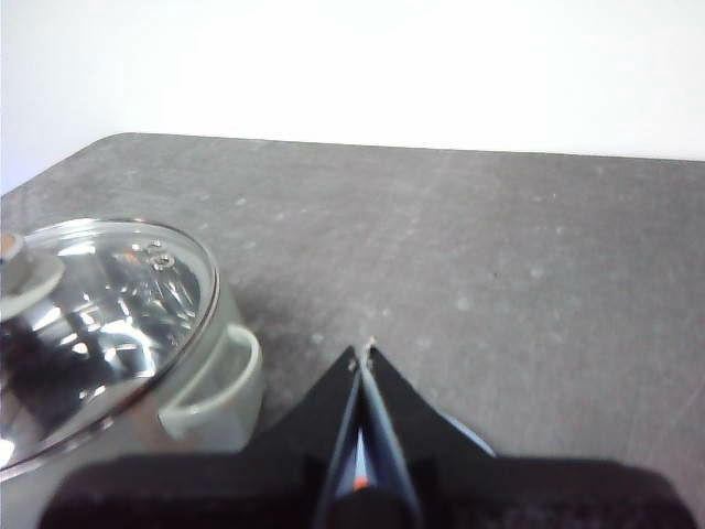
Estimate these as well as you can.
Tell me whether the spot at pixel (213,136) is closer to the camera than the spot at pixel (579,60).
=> No.
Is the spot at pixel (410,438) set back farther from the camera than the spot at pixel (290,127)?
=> No.
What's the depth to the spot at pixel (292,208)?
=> It's about 0.672m away.
